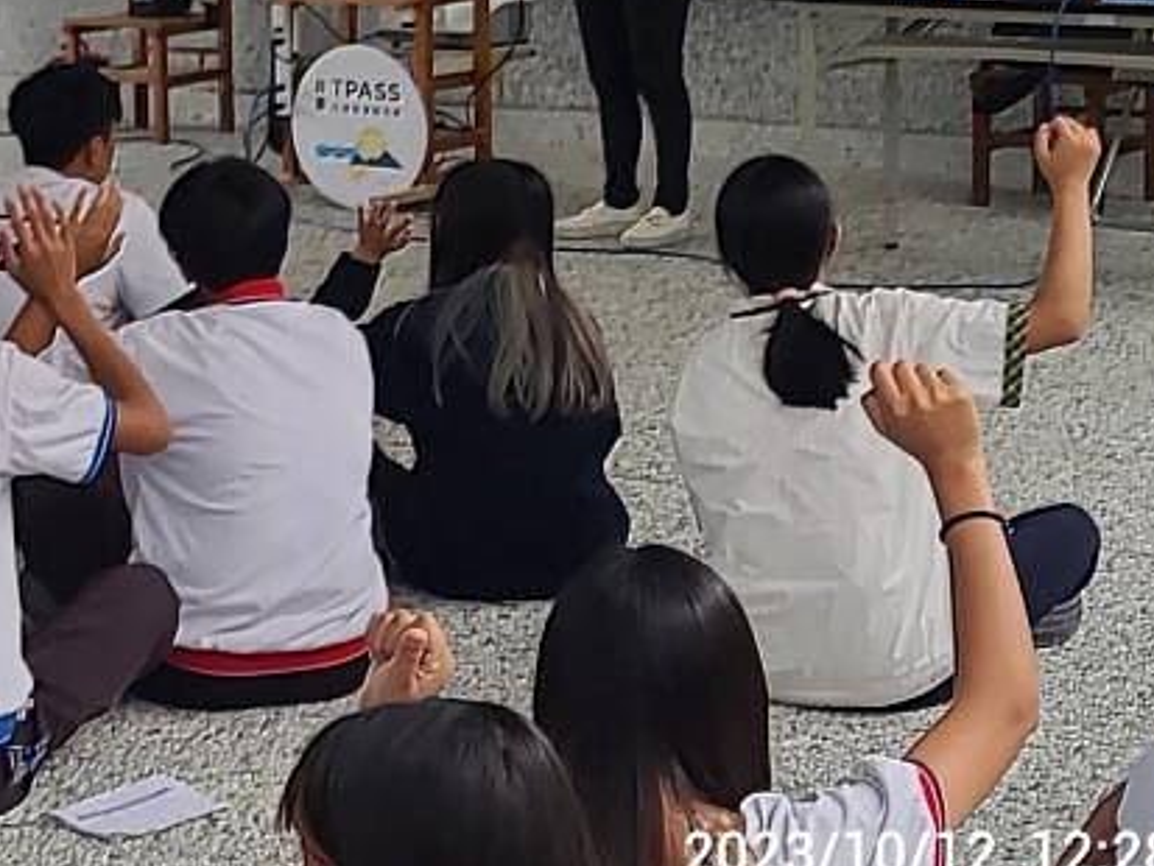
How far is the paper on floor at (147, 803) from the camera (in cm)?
323.4
